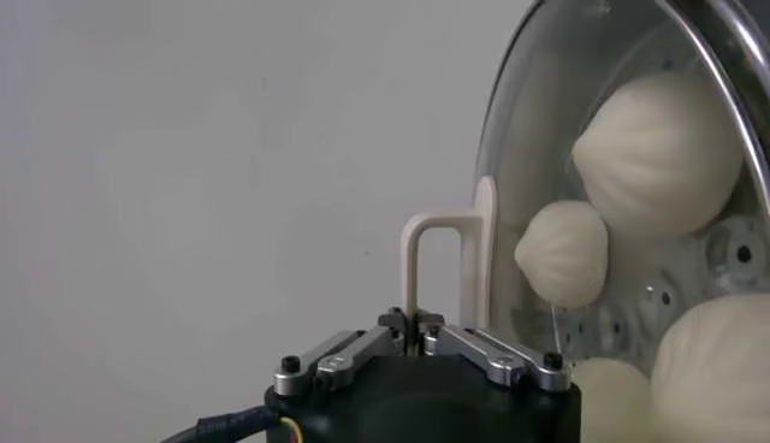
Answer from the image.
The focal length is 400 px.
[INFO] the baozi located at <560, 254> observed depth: 261 mm
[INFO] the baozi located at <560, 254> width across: 60 mm
